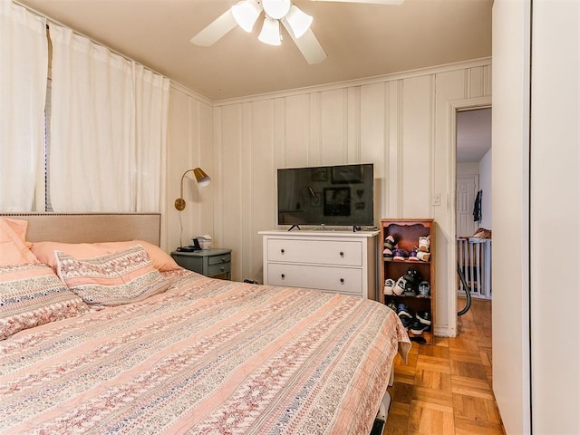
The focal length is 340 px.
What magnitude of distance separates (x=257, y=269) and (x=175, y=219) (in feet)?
3.68

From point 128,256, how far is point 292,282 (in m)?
1.57

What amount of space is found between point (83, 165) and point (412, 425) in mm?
2820

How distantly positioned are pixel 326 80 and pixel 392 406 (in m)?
2.96

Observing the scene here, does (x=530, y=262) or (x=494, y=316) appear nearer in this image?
(x=530, y=262)

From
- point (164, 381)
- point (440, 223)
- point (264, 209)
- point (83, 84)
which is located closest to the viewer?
point (164, 381)

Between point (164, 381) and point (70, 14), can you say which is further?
point (70, 14)

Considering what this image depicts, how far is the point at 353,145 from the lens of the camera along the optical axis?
3533 mm

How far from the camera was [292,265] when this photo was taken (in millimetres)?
3275

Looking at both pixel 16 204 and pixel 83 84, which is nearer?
pixel 16 204

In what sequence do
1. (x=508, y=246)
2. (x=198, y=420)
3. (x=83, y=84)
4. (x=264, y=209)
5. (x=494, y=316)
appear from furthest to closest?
(x=264, y=209), (x=83, y=84), (x=494, y=316), (x=508, y=246), (x=198, y=420)

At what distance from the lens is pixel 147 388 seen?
985 mm

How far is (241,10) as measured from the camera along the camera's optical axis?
1.78 meters

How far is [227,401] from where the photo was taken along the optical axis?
911 mm

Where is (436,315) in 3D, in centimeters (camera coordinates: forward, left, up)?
(323, -141, -95)

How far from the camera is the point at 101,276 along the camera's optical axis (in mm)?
1919

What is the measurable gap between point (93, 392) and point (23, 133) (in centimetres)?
199

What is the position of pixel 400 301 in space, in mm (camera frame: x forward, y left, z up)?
(3316, -1089, -829)

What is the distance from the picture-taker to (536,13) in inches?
48.8

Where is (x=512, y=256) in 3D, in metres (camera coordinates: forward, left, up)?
(1.53, -1.02, -0.18)

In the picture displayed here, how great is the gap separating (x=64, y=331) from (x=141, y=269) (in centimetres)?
69

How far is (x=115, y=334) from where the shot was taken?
1.44 meters

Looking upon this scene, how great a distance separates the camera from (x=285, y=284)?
3.30m
